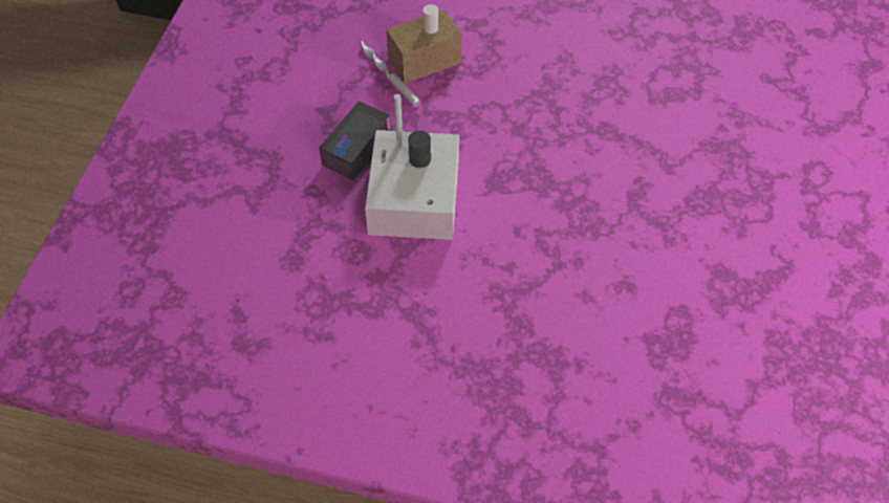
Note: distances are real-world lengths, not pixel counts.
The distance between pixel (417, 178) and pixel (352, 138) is 9.1 cm.
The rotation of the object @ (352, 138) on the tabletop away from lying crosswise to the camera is 59°.
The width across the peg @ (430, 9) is 1.6 cm.
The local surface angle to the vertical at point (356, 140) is 90°.
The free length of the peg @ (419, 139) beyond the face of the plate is 3.1 cm.
